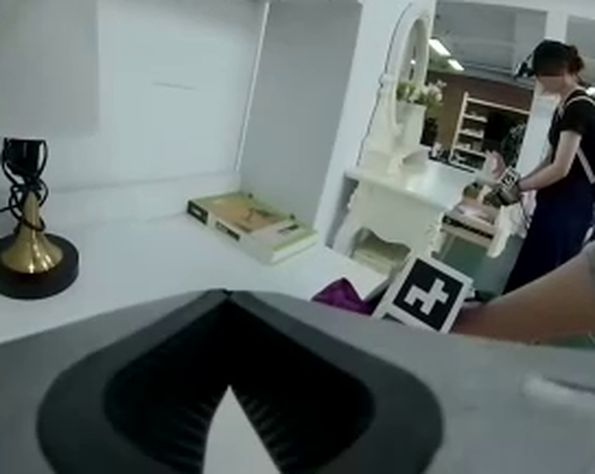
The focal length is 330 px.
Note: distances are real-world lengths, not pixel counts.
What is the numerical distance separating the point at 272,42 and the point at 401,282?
0.59 m

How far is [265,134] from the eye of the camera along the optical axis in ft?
2.40

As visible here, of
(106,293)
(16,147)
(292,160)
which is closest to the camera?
(16,147)

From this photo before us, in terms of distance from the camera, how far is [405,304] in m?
0.33

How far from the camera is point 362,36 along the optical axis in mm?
567

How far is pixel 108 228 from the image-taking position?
52.8cm

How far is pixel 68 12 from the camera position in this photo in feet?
0.70

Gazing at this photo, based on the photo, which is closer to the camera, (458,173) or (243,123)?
(243,123)

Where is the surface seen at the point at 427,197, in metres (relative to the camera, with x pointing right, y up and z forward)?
(0.507, 0.134, 1.294)

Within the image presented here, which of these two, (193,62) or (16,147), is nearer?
(16,147)

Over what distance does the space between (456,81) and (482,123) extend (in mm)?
870

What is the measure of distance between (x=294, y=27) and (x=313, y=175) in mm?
326

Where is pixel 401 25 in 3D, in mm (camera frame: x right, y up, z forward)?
(532, 939, 1327)

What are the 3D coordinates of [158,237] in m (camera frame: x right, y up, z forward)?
(-0.245, -0.009, 0.570)

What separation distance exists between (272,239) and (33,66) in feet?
1.62

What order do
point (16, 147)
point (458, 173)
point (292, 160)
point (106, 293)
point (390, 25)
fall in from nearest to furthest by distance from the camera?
point (16, 147) → point (106, 293) → point (292, 160) → point (390, 25) → point (458, 173)

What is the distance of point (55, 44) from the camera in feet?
0.71

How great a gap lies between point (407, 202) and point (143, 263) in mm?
1084

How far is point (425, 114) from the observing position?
1.71 m

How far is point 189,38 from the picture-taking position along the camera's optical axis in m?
0.52

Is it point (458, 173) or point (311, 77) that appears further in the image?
point (458, 173)

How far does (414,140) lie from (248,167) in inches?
49.34

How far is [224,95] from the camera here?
2.174 feet
